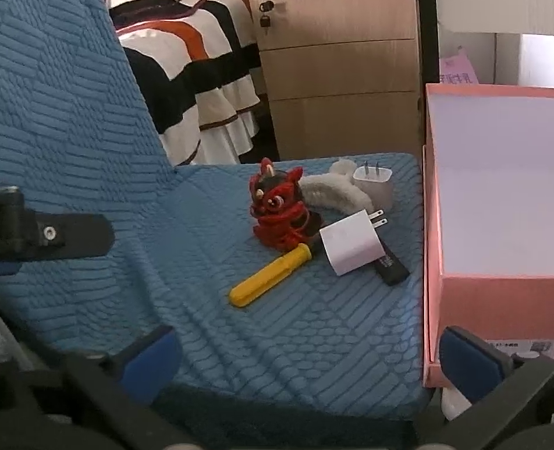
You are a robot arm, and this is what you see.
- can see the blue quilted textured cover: Yes
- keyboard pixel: Not in frame
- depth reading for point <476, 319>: 25.3 cm
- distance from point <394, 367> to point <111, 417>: 33.2 cm
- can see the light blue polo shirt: No
